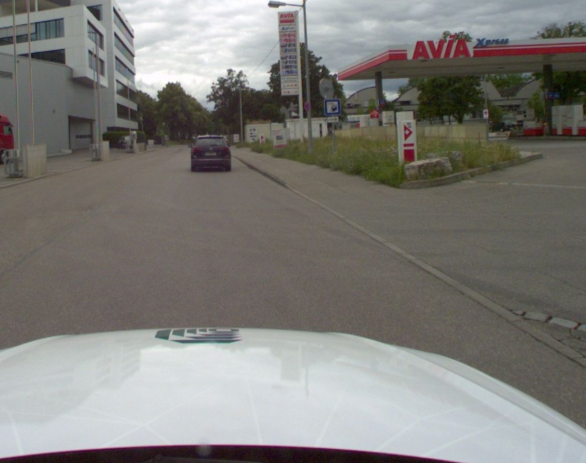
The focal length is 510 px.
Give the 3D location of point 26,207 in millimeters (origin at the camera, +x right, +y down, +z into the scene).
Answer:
(-5934, -438, 10659)

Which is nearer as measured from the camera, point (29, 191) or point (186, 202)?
point (186, 202)

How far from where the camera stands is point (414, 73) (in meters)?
38.3

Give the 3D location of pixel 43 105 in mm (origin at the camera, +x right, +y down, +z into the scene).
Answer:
(-24193, -11681, 45206)

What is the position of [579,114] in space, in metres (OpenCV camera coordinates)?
(16.04, -6.87, 32.60)

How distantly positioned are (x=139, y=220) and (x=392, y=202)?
5040 millimetres

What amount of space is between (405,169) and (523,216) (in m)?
4.69

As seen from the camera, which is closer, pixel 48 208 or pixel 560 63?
pixel 48 208

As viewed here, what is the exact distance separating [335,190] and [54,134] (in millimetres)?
42858

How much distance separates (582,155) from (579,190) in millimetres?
9279

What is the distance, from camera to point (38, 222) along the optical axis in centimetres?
879

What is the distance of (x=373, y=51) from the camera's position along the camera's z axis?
29.8 metres

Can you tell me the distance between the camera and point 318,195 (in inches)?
498

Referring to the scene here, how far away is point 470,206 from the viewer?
10.2m

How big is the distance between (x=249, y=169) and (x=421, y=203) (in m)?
13.7

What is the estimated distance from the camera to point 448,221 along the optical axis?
29.2 ft

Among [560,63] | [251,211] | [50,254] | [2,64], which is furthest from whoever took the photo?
[2,64]

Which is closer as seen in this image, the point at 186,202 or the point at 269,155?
the point at 186,202

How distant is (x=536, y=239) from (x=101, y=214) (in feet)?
24.0

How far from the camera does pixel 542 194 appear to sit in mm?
11217

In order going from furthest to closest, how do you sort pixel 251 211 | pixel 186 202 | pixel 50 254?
1. pixel 186 202
2. pixel 251 211
3. pixel 50 254

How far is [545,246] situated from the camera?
708 cm

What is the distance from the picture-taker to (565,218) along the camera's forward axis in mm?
8902
